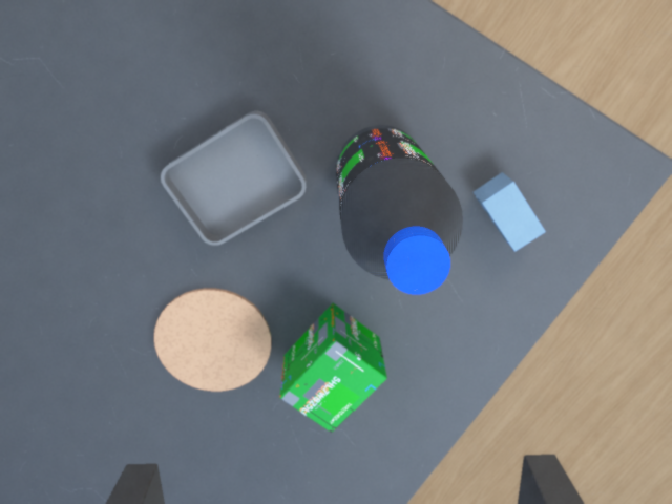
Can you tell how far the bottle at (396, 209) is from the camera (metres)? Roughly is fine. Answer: 0.29 metres
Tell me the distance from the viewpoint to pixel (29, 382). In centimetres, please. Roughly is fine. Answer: 51 centimetres
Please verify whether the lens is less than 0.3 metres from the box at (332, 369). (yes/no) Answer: no
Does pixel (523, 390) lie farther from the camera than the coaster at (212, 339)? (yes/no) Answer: yes
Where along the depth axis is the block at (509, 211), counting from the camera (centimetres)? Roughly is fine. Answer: 43 centimetres
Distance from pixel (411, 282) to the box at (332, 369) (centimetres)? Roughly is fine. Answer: 18 centimetres
